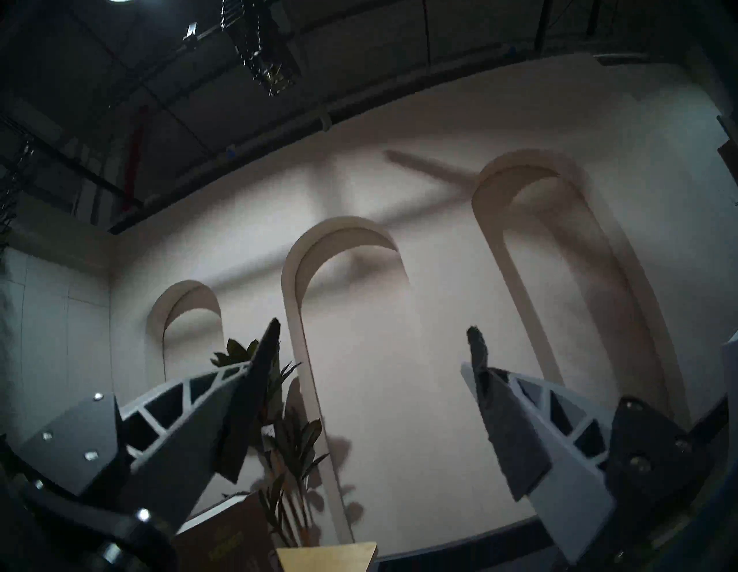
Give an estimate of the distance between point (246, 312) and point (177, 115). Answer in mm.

3134 millimetres

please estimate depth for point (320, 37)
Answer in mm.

2808 millimetres

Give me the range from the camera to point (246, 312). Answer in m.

1.840 metres

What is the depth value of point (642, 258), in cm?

132.0 centimetres

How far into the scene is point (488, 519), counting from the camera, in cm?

121.2 centimetres

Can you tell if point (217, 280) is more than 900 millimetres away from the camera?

yes

